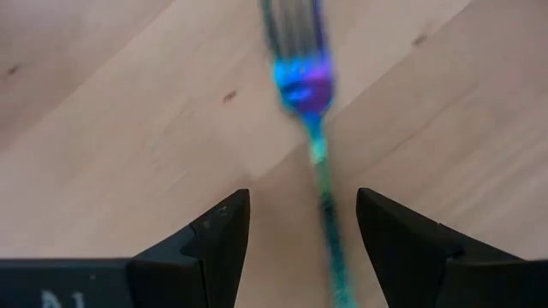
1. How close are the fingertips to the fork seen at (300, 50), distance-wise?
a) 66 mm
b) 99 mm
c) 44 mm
a
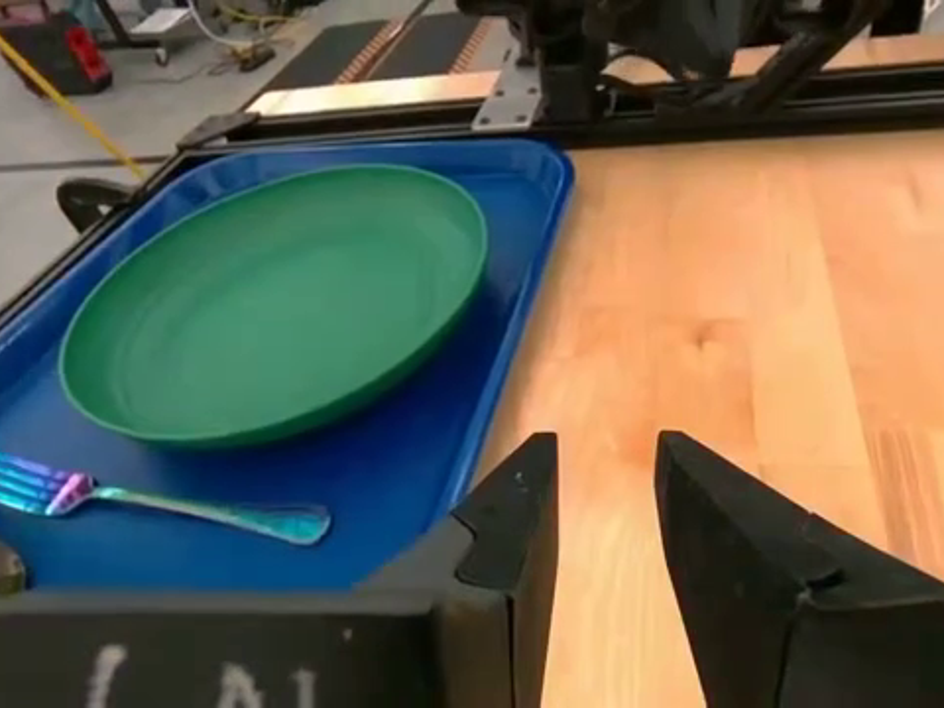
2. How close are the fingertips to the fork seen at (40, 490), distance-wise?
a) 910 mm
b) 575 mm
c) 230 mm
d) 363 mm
d
